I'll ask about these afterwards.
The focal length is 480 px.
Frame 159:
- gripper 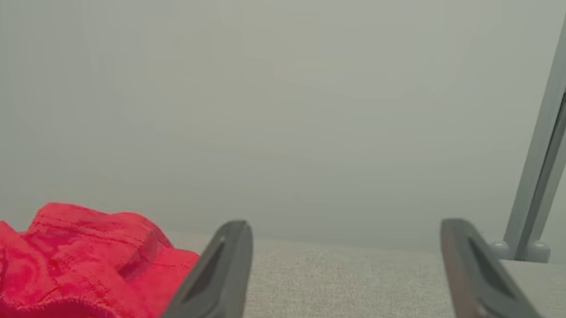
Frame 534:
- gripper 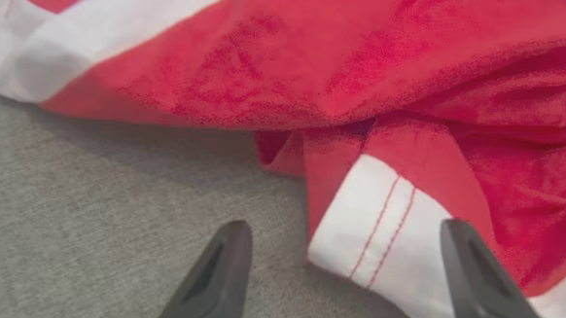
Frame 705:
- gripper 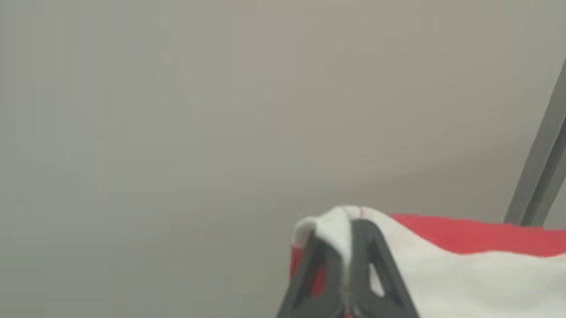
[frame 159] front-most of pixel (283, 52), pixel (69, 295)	pixel (69, 295)
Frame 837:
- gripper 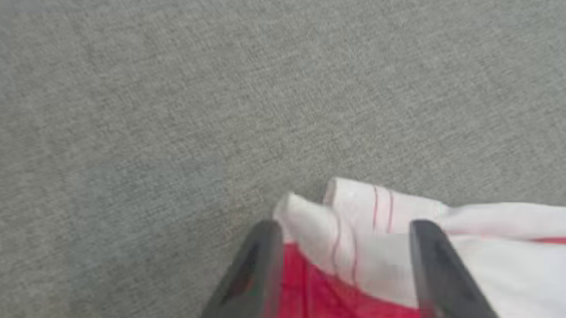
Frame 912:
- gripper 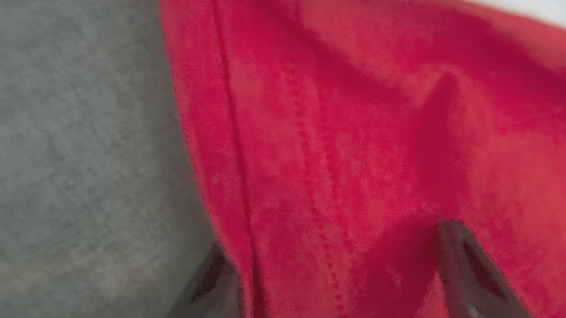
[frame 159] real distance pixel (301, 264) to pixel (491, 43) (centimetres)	40.7
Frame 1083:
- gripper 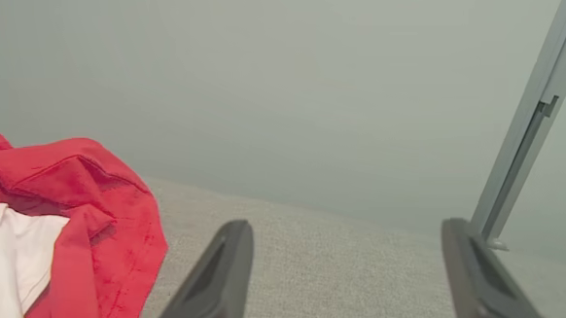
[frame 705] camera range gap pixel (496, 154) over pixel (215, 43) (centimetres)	10.5
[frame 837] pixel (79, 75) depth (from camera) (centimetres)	15.1
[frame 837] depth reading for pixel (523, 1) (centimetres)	20.6
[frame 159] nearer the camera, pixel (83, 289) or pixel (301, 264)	pixel (83, 289)
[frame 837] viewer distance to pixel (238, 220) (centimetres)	14.5
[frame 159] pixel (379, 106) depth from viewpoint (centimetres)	66.1
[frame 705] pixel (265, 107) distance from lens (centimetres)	28.5
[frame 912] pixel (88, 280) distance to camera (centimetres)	9.1
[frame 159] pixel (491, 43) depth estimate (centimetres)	61.3
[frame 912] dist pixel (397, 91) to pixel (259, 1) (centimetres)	3.4
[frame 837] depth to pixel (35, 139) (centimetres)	14.2
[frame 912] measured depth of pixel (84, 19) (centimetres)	9.3
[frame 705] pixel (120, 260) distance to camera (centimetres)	33.6
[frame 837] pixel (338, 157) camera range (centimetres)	15.9
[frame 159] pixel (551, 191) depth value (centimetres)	68.9
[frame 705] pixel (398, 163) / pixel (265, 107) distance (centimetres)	11.2
